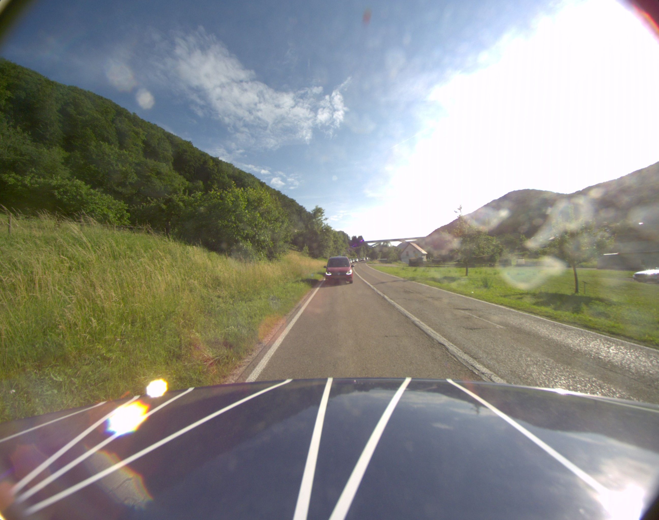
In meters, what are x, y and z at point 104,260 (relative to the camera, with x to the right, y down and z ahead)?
(-6.34, -0.05, 6.48)

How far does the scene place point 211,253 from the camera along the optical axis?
14793 millimetres

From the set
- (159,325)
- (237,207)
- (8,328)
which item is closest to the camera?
(8,328)

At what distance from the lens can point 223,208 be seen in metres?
17.3

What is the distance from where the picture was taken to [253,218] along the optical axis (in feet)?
59.4

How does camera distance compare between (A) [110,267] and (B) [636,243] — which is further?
(B) [636,243]

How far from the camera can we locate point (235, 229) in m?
15.5

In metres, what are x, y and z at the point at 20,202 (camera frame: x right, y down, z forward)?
(-25.10, -4.83, 18.72)

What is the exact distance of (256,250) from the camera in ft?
58.0

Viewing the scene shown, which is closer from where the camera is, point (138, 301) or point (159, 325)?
point (159, 325)

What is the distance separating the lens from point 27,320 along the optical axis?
345 centimetres

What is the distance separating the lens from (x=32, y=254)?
5.32 meters

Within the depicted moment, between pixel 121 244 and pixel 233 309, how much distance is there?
524cm

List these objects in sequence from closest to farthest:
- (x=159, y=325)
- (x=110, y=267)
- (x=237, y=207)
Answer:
(x=159, y=325)
(x=110, y=267)
(x=237, y=207)

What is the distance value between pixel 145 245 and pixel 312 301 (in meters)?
7.04

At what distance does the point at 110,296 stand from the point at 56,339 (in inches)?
59.3

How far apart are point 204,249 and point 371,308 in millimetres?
11871

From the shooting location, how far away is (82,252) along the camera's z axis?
7.04 meters

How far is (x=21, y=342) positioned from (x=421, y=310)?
815 centimetres

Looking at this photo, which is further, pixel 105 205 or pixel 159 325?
pixel 105 205

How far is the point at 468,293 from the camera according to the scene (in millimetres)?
10509

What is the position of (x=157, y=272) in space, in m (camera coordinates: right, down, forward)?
(-5.93, 0.35, 7.93)

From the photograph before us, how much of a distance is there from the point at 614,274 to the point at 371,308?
30843 mm
